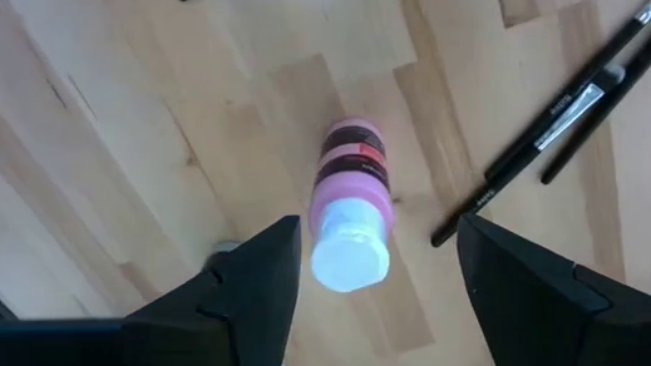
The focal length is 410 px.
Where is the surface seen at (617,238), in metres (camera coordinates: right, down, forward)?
(0.178, 0.034, 0.238)

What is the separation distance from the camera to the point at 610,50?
0.186 m

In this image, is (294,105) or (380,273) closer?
(380,273)

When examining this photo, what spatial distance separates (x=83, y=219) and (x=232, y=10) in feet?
0.535

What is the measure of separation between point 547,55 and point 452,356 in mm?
216

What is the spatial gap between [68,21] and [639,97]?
11.46 inches

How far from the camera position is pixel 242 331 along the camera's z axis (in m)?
0.065

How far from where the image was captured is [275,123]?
0.221 m

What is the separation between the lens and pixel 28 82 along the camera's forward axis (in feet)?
0.727

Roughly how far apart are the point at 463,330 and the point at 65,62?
29.1cm

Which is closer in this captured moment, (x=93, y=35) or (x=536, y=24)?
(x=536, y=24)

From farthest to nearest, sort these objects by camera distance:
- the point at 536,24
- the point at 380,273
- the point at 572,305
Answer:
the point at 536,24 → the point at 380,273 → the point at 572,305

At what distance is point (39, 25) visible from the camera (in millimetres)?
207

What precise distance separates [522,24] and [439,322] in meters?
0.197

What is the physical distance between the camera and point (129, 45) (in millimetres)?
208

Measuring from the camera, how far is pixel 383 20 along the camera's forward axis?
192 mm

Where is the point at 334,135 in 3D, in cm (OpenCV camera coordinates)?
(0.5, -2.4, 20.5)

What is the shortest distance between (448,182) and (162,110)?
162 mm

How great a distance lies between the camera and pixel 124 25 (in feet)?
0.667

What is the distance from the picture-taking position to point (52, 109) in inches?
8.98

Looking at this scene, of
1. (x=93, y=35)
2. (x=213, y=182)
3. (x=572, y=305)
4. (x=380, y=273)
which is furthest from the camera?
(x=213, y=182)

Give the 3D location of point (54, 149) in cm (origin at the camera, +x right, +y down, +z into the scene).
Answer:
(-15.4, -1.9, 24.0)
